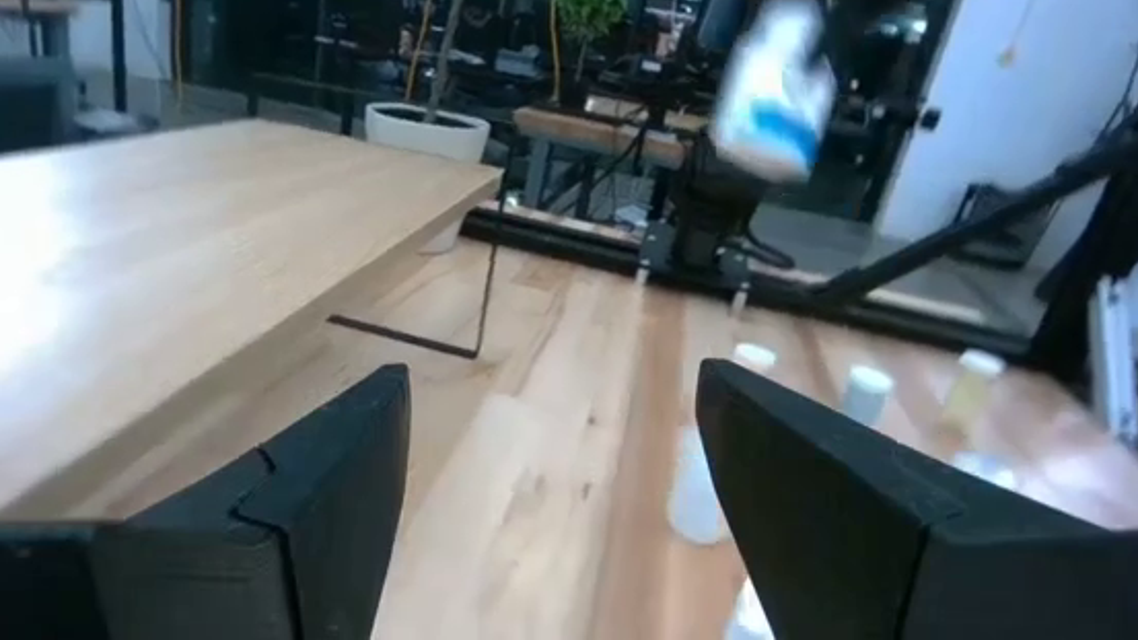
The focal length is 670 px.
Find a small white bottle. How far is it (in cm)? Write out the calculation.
Location: (776, 91)
Edges: (728, 68), (832, 100)
Span in the image = sqrt((832 - 728)**2 + (100 - 68)**2) = 109 px
Physical span ~ 5.8 cm
Distance from the camera = focal length * physical span / span in the image = 670 * 5.8 / 109 = 35.7 cm
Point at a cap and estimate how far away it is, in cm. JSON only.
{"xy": [982, 363], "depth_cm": 51.9}
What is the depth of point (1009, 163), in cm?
363.0
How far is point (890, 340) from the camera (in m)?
0.692
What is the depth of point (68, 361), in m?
0.164
